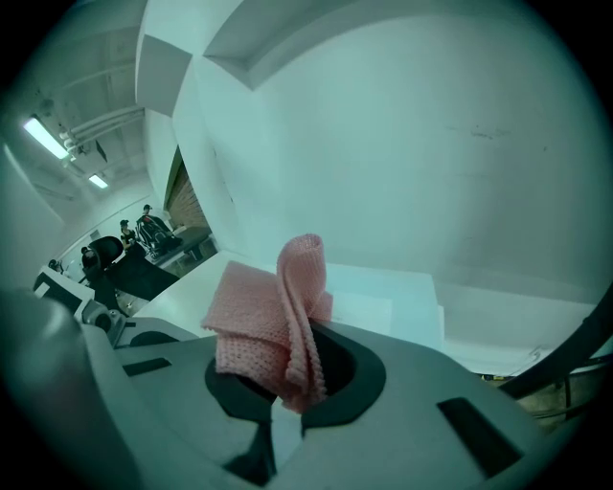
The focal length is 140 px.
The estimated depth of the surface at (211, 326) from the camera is 6 centimetres.
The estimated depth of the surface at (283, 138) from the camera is 21 centimetres.
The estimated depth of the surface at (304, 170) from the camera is 23 centimetres.
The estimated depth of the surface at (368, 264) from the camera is 26 centimetres.
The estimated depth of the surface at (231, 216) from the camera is 45 centimetres.
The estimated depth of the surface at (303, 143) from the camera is 20 centimetres.
